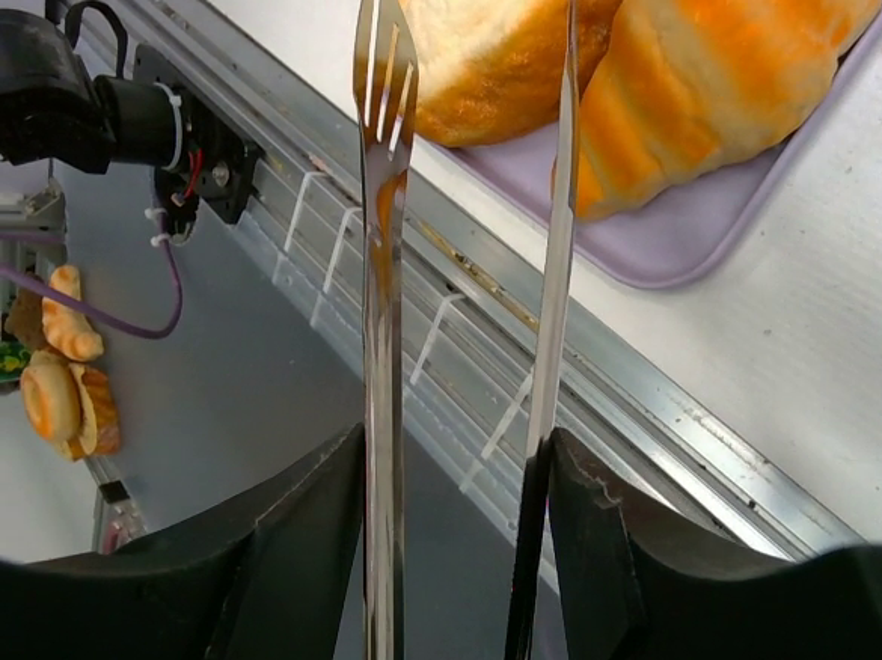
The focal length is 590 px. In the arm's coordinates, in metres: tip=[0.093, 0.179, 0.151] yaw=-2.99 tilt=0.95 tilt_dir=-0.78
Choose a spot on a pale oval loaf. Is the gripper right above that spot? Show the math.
Pale oval loaf: pixel (483, 61)
Spot straight below the gripper: (457, 436)
Offset right in the picture ≈ -0.060 m, after correcting for the viewing angle (in raw pixels, the point is right of the landing spot)
Offset up in the picture ≈ 0.121 m
Picture right, in the arm's axes = (cos(yaw), sin(yaw)) = (cos(-2.99), sin(-2.99)) = (-0.989, -0.151)
Picture up, in the arm's axes = (-sin(yaw), cos(yaw)) = (0.151, -0.989)
Move = offset right × picture right + offset up × picture up = -0.060 × (-0.989, -0.151) + 0.121 × (0.151, -0.989) = (0.078, -0.111) m
New position = tip + move = (0.093, 0.179) + (0.078, -0.111) = (0.171, 0.068) m
Distance to move = √(0.078² + (-0.111)²) = 0.136 m
Lined up (within 0.02 m)? 0.136 ≥ 0.02, so no
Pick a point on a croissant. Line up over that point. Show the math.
Croissant: pixel (709, 91)
Spot straight below the gripper: (457, 436)
Offset right in the picture ≈ 0.023 m
Offset up in the picture ≈ 0.099 m
Picture right, in the arm's axes = (cos(yaw), sin(yaw)) = (cos(-2.99), sin(-2.99)) = (-0.989, -0.151)
Picture up, in the arm's axes = (-sin(yaw), cos(yaw)) = (0.151, -0.989)
Move = offset right × picture right + offset up × picture up = 0.023 × (-0.989, -0.151) + 0.099 × (0.151, -0.989) = (-0.008, -0.101) m
New position = tip + move = (0.093, 0.179) + (-0.008, -0.101) = (0.085, 0.078) m
Distance to move = √((-0.008)² + (-0.101)²) = 0.101 m
Lined up before moving (within 0.02 m)? 0.101 ≥ 0.02, so no
